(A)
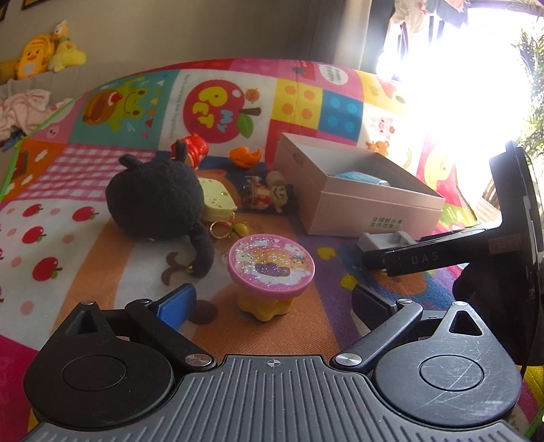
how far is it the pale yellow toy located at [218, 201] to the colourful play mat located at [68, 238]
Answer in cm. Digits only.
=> 15.9
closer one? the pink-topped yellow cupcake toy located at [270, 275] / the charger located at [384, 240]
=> pink-topped yellow cupcake toy
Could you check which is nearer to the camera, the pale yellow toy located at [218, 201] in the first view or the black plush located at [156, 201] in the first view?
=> black plush
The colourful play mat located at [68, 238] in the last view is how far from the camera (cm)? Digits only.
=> 18.4
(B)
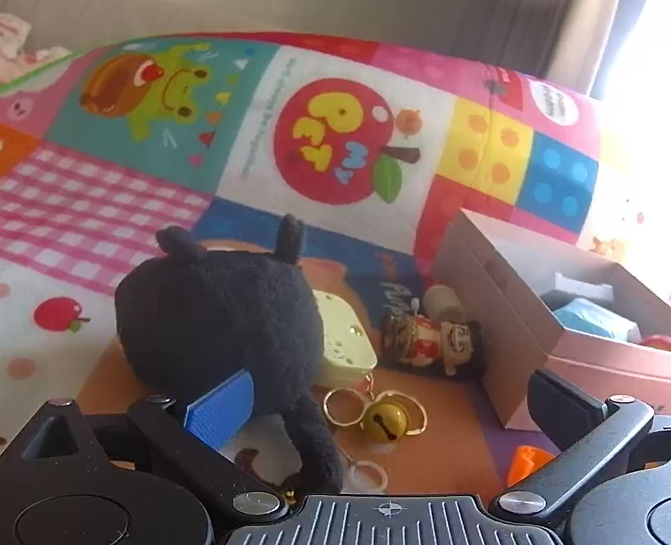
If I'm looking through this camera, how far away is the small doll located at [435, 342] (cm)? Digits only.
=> 25.4
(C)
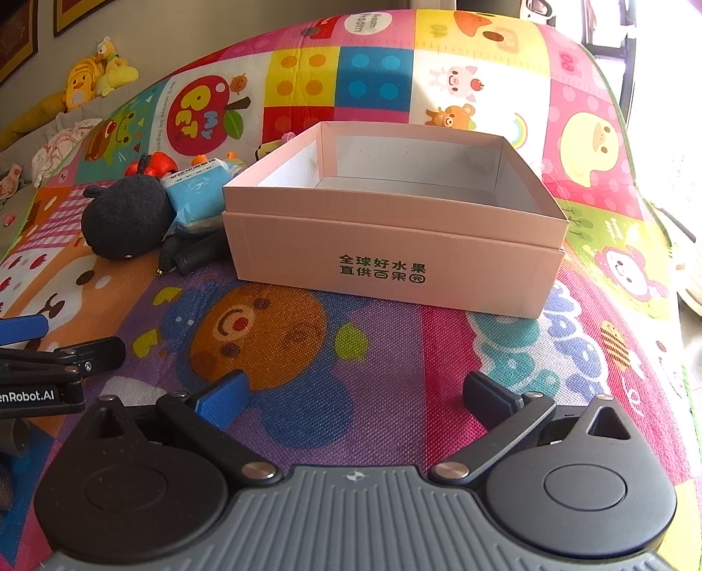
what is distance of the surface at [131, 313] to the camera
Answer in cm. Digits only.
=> 18.9
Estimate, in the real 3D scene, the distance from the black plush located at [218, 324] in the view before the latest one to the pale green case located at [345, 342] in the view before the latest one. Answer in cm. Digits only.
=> 8.2
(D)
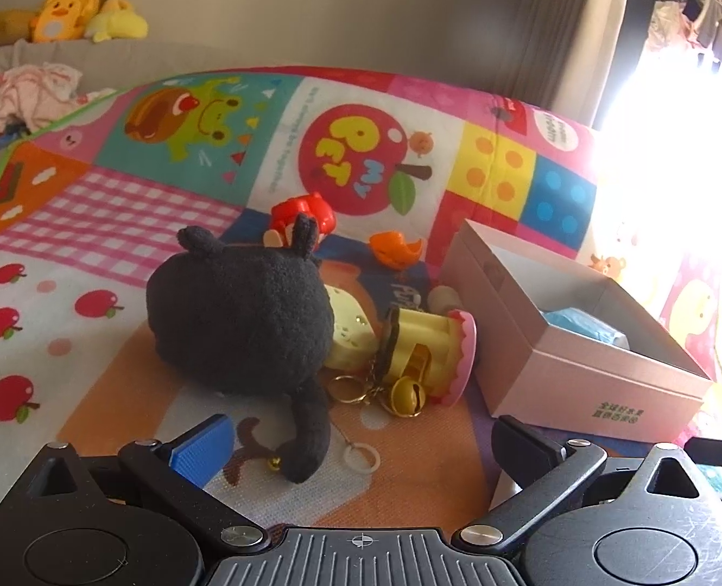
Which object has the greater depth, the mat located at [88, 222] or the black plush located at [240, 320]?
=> mat
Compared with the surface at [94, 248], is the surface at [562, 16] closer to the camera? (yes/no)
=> No.
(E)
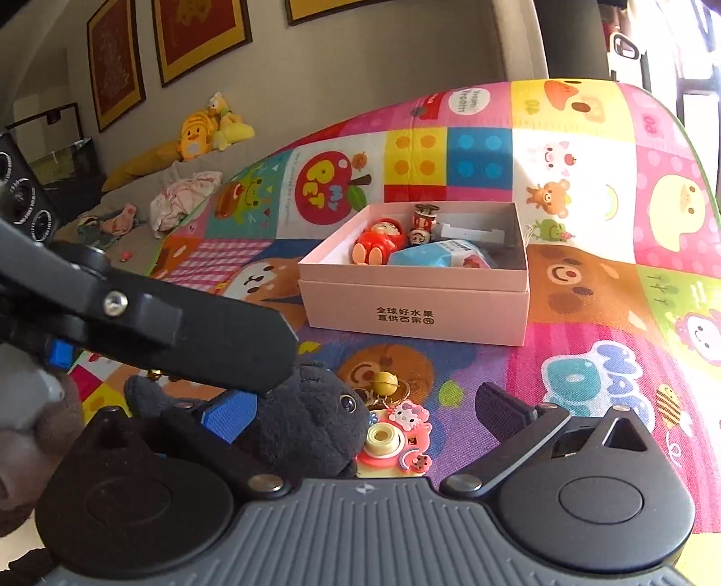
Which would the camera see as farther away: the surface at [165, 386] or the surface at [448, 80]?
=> surface at [448, 80]
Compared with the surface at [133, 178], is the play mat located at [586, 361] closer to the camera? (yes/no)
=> Yes.
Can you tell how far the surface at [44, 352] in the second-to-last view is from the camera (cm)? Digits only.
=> 16.0
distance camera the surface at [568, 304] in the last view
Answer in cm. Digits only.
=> 28.3
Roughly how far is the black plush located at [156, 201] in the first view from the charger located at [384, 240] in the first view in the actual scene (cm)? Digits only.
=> 23.8
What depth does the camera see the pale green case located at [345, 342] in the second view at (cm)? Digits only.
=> 22.3
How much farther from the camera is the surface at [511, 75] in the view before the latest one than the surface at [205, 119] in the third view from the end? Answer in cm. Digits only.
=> 43.8
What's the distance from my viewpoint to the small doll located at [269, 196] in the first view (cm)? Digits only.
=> 28.8
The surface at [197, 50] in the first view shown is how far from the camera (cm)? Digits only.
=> 98.9
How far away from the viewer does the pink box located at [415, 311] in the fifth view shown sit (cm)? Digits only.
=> 27.0
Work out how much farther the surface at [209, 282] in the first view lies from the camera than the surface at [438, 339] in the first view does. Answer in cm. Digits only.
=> 12.5
